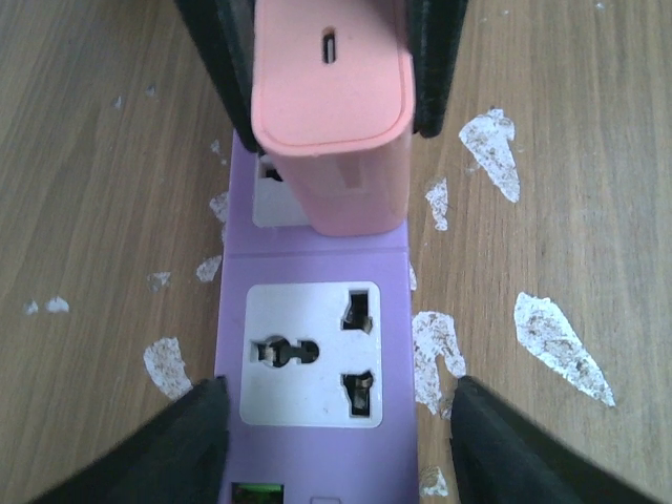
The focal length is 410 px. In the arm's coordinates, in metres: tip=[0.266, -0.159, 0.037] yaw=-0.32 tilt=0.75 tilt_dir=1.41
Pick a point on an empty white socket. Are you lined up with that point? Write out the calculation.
Empty white socket: pixel (312, 354)
Where the gripper would land if it went straight down: (337, 404)
Error right in the image ≈ -0.006 m
Error up in the image ≈ 0.012 m
Image right, in the arm's axes = (cos(yaw), sin(yaw)) = (cos(-0.32), sin(-0.32)) = (0.949, -0.315)
Image up, in the arm's axes = (-sin(yaw), cos(yaw)) = (0.315, 0.949)
Move = error right · image right + error up · image up = -0.006 · (0.949, -0.315) + 0.012 · (0.315, 0.949) = (-0.002, 0.013) m
Goal = tip + move = (0.266, -0.159) + (-0.002, 0.013) = (0.264, -0.146) m
Distance to move = √((-0.002)² + 0.013²) = 0.013 m
Lined up (within 0.02 m)? 0.013 < 0.02, so yes
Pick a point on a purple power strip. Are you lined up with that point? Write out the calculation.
Purple power strip: pixel (315, 252)
Where the gripper would land if it went straight down: (337, 404)
Error right in the image ≈ -0.005 m
Error up in the image ≈ 0.036 m
Image right, in the arm's axes = (cos(yaw), sin(yaw)) = (cos(-0.32), sin(-0.32)) = (0.949, -0.315)
Image up, in the arm's axes = (-sin(yaw), cos(yaw)) = (0.315, 0.949)
Move = error right · image right + error up · image up = -0.005 · (0.949, -0.315) + 0.036 · (0.315, 0.949) = (0.007, 0.036) m
Goal = tip + move = (0.266, -0.159) + (0.007, 0.036) = (0.273, -0.123) m
Distance to move = √(0.007² + 0.036²) = 0.037 m
Lined up (within 0.02 m)? 0.037 ≥ 0.02, so no
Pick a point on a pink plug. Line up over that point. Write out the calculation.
Pink plug: pixel (331, 116)
Where the gripper would land if it went straight down: (337, 404)
Error right in the image ≈ 0.007 m
Error up in the image ≈ 0.046 m
Image right, in the arm's axes = (cos(yaw), sin(yaw)) = (cos(-0.32), sin(-0.32)) = (0.949, -0.315)
Image up, in the arm's axes = (-sin(yaw), cos(yaw)) = (0.315, 0.949)
Move = error right · image right + error up · image up = 0.007 · (0.949, -0.315) + 0.046 · (0.315, 0.949) = (0.021, 0.041) m
Goal = tip + move = (0.266, -0.159) + (0.021, 0.041) = (0.287, -0.118) m
Distance to move = √(0.021² + 0.041²) = 0.046 m
Lined up already (within 0.02 m)? 0.046 ≥ 0.02, so no
